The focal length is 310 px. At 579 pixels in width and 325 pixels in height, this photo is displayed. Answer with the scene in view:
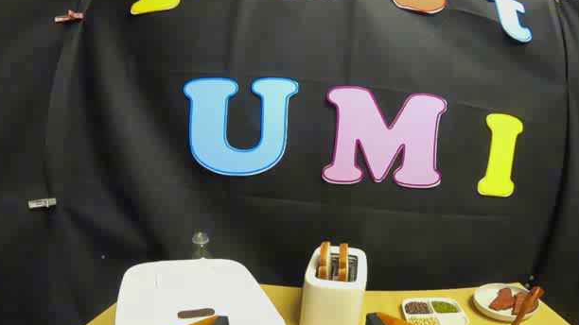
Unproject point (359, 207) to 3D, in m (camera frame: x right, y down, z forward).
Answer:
(0.190, 0.138, 0.801)

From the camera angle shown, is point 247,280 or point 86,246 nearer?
point 247,280

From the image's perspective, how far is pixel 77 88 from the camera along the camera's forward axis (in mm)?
802

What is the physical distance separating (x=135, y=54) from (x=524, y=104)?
1254mm

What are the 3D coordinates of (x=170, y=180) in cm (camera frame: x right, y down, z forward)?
(-34.0, 5.6, 81.7)

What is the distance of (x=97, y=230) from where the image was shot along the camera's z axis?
2.669 ft

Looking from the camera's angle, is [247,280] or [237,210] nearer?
[247,280]

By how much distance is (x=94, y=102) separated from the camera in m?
0.805

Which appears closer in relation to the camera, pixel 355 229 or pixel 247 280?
pixel 247 280

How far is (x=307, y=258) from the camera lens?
80.8 centimetres

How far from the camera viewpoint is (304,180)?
0.813m

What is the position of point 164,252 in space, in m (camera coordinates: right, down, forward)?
(-0.379, 0.303, 0.817)

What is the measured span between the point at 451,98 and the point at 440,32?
0.816 ft

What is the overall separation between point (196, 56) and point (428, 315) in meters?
1.010

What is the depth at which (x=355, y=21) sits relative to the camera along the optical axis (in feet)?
2.596

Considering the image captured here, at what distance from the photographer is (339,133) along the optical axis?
0.805 m

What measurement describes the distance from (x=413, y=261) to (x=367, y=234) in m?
0.173

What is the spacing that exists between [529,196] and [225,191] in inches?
37.88

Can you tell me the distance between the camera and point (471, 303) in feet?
2.057

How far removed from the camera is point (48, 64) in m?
0.722

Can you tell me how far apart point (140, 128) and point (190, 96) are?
0.185 metres
